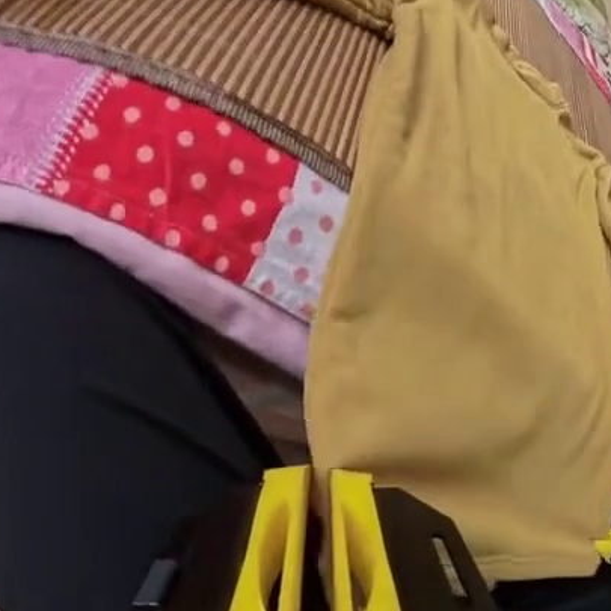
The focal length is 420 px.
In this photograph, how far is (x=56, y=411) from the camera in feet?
0.629

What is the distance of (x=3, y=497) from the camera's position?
0.170 metres

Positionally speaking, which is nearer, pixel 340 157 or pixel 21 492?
pixel 21 492

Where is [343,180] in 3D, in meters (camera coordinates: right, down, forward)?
(0.026, -0.092, 0.317)

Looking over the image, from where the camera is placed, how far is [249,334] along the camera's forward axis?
30.5cm

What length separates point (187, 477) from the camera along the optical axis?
20.9 cm

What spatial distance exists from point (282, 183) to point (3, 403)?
0.212 metres

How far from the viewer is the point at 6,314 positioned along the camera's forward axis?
20.1 centimetres

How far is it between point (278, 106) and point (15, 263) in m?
0.193

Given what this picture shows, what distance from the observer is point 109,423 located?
19.9cm

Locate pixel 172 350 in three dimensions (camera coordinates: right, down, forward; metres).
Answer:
(-0.078, 0.023, 0.247)

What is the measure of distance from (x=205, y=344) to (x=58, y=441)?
0.130 m

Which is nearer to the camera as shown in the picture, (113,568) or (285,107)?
(113,568)

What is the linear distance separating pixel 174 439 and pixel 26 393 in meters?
0.083

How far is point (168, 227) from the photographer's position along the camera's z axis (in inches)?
10.23

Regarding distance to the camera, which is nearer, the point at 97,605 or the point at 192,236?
the point at 97,605

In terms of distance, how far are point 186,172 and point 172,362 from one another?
11.6 centimetres

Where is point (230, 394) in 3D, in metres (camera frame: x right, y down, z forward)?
(-0.050, 0.057, 0.278)

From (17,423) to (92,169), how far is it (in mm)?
146

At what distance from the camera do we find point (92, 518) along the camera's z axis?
177 mm

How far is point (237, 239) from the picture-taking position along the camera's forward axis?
28.1 centimetres
